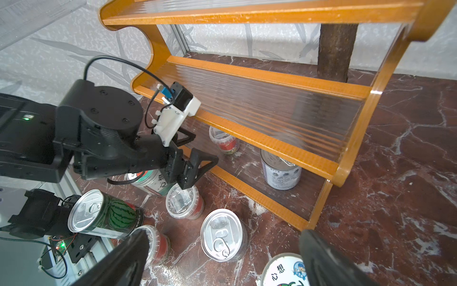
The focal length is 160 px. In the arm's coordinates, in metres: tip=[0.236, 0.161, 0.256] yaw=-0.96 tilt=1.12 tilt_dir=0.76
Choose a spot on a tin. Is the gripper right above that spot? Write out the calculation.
Tin: at (102, 216)
Going straight down, the gripper lands at: (264, 259)
Offset right in the picture ≈ -0.284 m
Offset up in the picture ≈ 0.061 m
Picture right, in the arm's axes = (cos(yaw), sin(yaw)) = (cos(-0.96), sin(-0.96)) = (0.574, -0.819)
Picture up, in the arm's axes = (-sin(yaw), cos(yaw)) = (0.819, 0.574)
Move = offset right · picture right + offset up · picture up = -0.284 · (0.574, -0.819) + 0.061 · (0.819, 0.574) = (-0.113, 0.268) m
Goal = tip + move = (0.236, 0.161) + (-0.113, 0.268) = (0.123, 0.429) m
Distance to move = √((-0.113)² + 0.268²) = 0.291 m
Lined up (within 0.02 m)? 0.291 ≥ 0.02, so no
